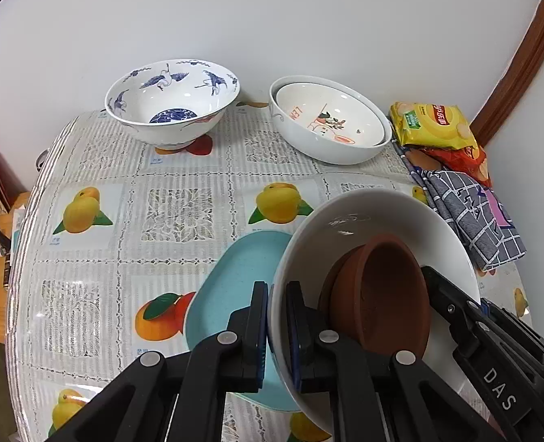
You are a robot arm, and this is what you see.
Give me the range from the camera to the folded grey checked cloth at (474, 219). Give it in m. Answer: Depth: 0.292 m.
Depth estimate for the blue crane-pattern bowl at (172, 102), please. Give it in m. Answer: Around 0.339 m.
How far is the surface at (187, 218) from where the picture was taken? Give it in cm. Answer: It's 26.6 cm away.
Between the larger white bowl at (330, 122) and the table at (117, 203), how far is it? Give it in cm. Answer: Best guess: 35.4 cm.
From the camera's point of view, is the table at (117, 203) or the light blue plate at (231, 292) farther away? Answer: The more distant is the table.
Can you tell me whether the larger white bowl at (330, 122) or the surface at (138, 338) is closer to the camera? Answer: The surface at (138, 338) is closer.
